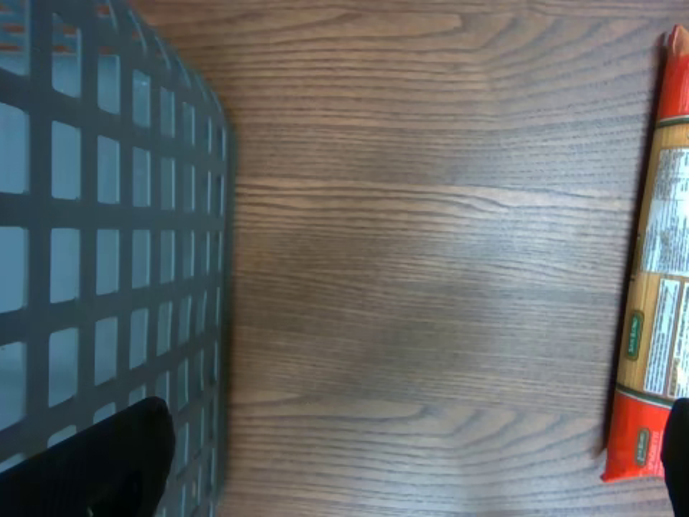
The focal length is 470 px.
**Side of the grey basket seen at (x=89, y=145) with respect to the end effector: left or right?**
Hmm, left.

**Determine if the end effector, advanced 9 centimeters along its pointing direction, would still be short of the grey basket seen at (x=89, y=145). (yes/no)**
yes

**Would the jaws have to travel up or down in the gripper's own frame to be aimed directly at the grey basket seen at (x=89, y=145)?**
Shift up.

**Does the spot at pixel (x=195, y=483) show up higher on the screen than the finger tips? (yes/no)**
No.

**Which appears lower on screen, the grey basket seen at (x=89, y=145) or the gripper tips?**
The gripper tips are lower in the camera image.

